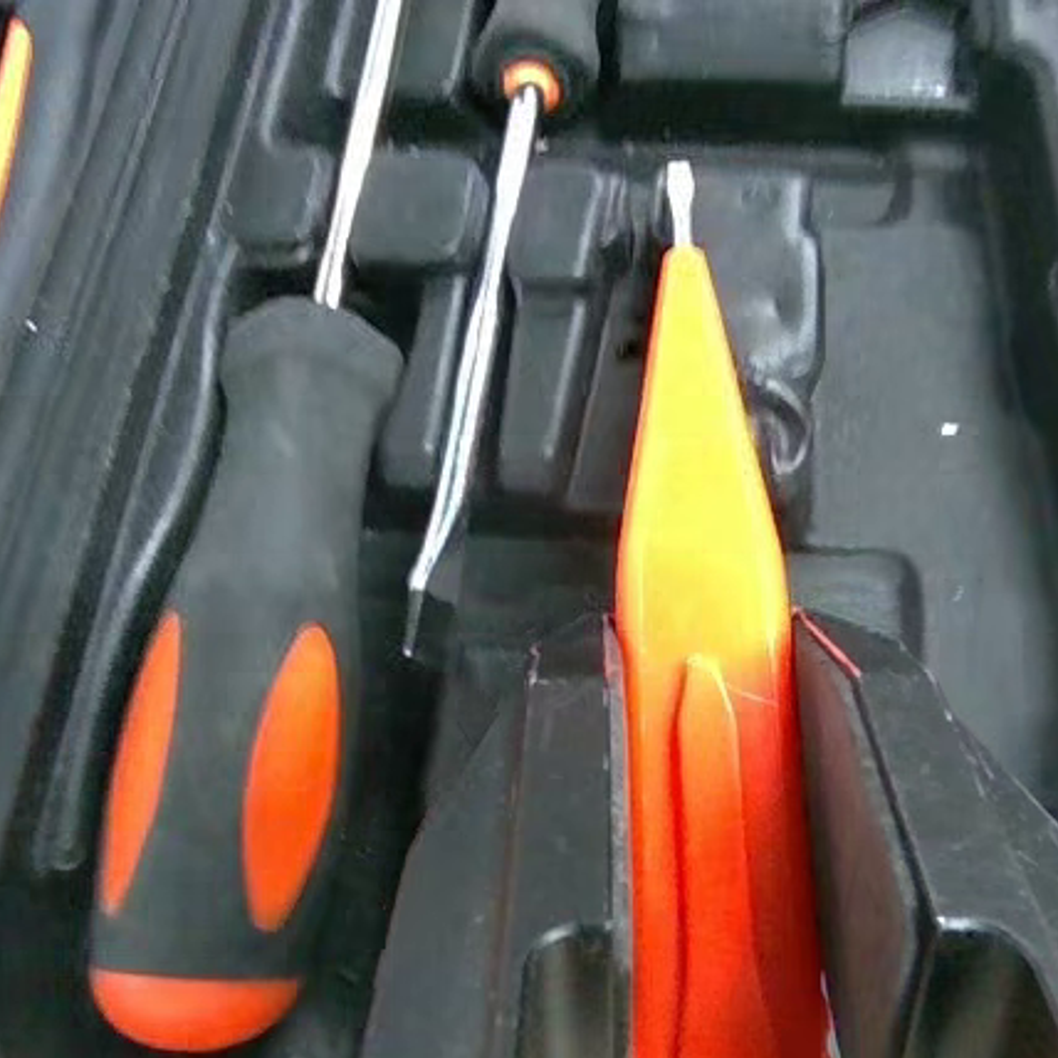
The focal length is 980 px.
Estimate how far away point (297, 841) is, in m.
0.10
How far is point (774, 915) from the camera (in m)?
0.08
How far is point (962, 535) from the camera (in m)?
0.13
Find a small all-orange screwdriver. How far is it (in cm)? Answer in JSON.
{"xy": [698, 493], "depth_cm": 9.5}
